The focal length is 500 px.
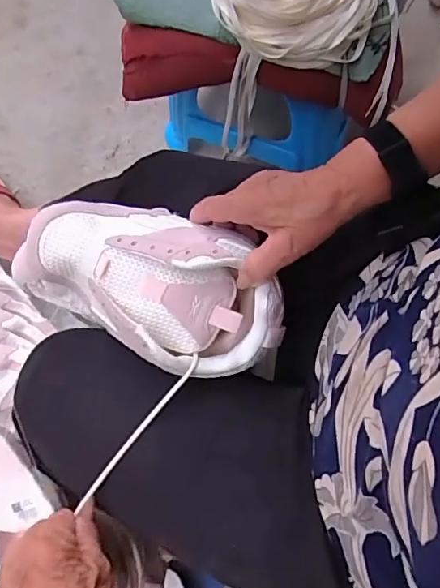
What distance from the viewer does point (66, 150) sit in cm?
88.6

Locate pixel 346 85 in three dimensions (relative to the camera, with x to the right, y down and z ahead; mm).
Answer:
(160, -264, 600)

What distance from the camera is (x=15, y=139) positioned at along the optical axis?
924mm

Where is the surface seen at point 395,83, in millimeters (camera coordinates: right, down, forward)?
(233, -278, 620)

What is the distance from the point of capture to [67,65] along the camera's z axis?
0.93 meters

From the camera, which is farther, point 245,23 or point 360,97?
point 360,97

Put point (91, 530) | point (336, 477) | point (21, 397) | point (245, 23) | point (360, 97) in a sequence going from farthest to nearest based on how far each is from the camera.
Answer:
point (360, 97), point (245, 23), point (21, 397), point (91, 530), point (336, 477)

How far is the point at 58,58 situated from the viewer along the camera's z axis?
92.8 centimetres

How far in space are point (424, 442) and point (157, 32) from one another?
1.857 ft

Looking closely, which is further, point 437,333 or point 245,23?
point 245,23

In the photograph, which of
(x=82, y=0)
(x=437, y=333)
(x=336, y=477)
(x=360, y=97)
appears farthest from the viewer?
(x=82, y=0)

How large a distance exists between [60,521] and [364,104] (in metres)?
0.56

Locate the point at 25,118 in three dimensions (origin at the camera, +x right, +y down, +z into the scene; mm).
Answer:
(-383, -349, 986)

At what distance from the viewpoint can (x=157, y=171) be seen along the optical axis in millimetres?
529

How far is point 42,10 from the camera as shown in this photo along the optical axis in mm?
974

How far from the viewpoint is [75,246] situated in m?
0.41

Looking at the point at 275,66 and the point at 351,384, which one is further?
the point at 275,66

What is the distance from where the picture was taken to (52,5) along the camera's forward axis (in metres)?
0.97

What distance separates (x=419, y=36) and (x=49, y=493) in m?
1.07

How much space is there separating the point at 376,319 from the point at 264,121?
638 mm

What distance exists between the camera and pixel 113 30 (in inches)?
38.75

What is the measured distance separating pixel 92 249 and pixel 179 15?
357mm

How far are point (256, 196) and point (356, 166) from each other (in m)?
0.08
